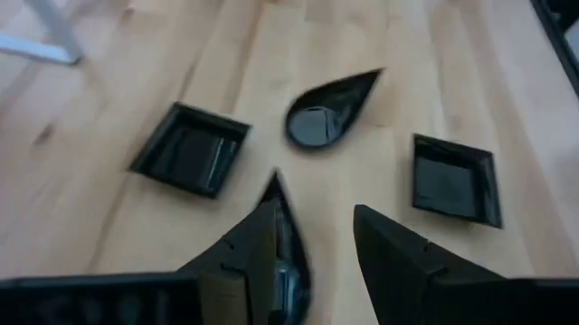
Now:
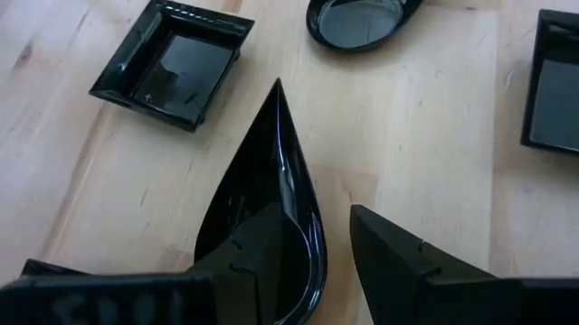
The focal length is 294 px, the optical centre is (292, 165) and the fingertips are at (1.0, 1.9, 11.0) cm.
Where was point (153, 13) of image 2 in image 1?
[173, 112]
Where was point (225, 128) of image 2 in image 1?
[232, 196]
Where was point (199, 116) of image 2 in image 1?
[216, 187]
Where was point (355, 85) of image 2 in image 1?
[316, 169]
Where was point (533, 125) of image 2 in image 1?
[417, 194]
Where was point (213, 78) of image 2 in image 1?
[224, 162]
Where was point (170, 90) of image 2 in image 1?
[190, 169]
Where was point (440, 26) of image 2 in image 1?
[363, 135]
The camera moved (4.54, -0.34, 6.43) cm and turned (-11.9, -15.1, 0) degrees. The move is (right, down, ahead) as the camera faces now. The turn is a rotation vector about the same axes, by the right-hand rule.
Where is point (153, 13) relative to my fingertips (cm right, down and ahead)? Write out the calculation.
Match in image 1: (173, 112)
Lens distortion: small
Without the rotation = (173, 112) rotated by (11.9, 15.1, 0) degrees = (252, 51)
Parallax in x = 252 − 153 = 99 px
Pixels from centre = 252 − 292 = -40 px
Depth = (focal length × move right − pixels from centre × move ahead) ÷ parallax = (294 × 4.54 − (-40) × 6.43) ÷ 99 = (1334.76 − (-257.2)) ÷ 99 = 1591.96 ÷ 99 = 16.1 cm
Right of the camera = (x − centre x) × depth ÷ focal length = (153 − 292) × 16.1 ÷ 294 = -7.6 cm
Down from the camera = (y − centre y) × depth ÷ focal length = (13 − 165) × 16.1 ÷ 294 = -8.3 cm
Offset = (right, down, depth) − fingertips = (-7.6, -8.3, 16.1) − (1.0, 1.9, 11.0) = (-8.6, -10.2, 5.1) cm
Between the fingers? no
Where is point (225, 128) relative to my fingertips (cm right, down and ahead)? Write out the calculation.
Match in image 1: (232, 196)
Lens distortion: small
Without the rotation = (232, 196) rotated by (11.9, 15.1, 0) degrees = (311, 134)
Parallax in x = 311 − 225 = 86 px
Pixels from centre = 311 − 292 = 19 px
Depth = (focal length × move right − pixels from centre × move ahead) ÷ parallax = (294 × 4.54 − 19 × 6.43) ÷ 86 = (1334.76 − 122.17) ÷ 86 = 1212.59 ÷ 86 = 14.1 cm
Right of the camera = (x − centre x) × depth ÷ focal length = (225 − 292) × 14.1 ÷ 294 = -3.2 cm
Down from the camera = (y − centre y) × depth ÷ focal length = (128 − 165) × 14.1 ÷ 294 = -1.8 cm
Offset = (right, down, depth) − fingertips = (-3.2, -1.8, 14.1) − (1.0, 1.9, 11.0) = (-4.2, -3.7, 3.1) cm
Between the fingers? no
